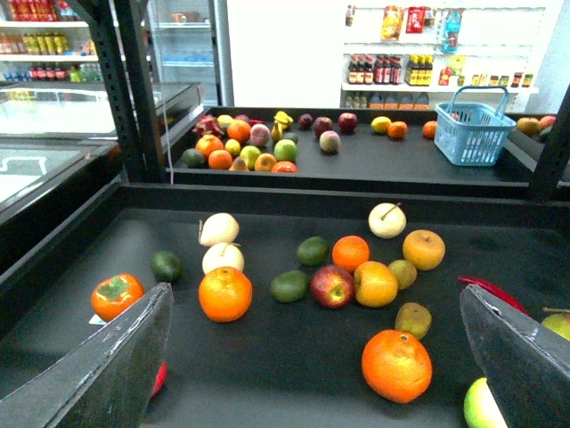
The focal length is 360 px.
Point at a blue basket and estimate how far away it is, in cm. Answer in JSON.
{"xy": [472, 134], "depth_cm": 118.6}
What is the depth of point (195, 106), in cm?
174.4
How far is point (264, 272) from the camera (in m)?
0.745
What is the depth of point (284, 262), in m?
0.774
